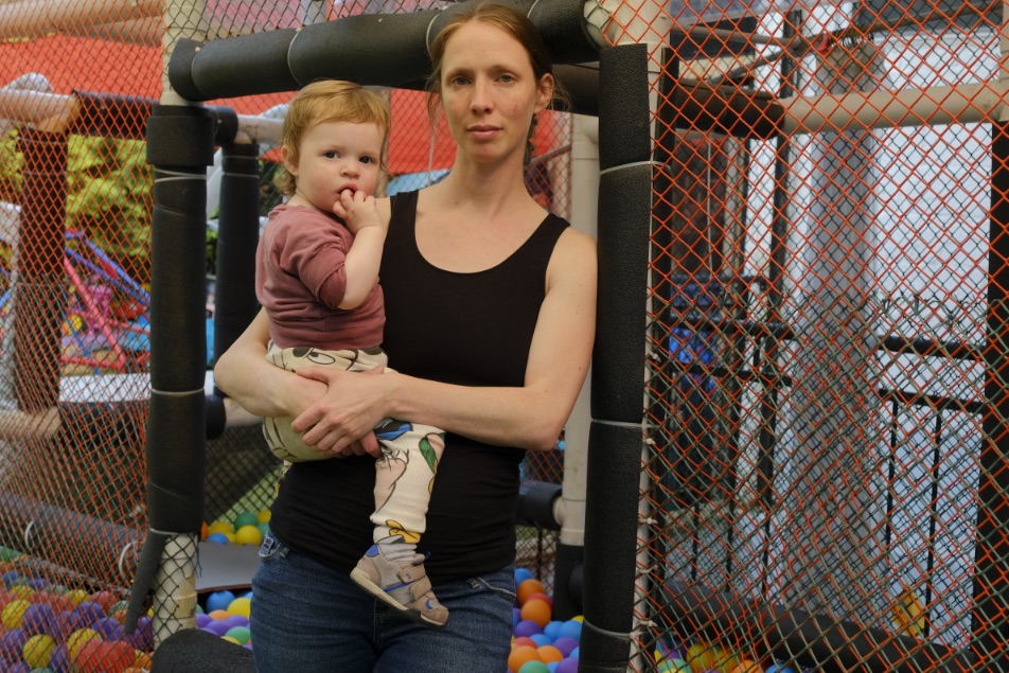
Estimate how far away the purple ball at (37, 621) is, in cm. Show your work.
Endpoints: (23, 619), (56, 619)
Physical size ~ 12.2 cm
Apparent size = 56 - 23 = 33 px
Focal length ~ 1100 px
Depth = focal length * physical size / apparent size = 1100 * 12.2 / 33 = 406.7 cm
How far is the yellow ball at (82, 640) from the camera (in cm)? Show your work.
Endpoints: (69, 659), (101, 635)
Physical size ~ 13.5 cm
Apparent size = sqrt((101 - 69)**2 + (659 - 635)**2) = 40 px
Depth = focal length * physical size / apparent size = 1100 * 13.5 / 40 = 371.2 cm
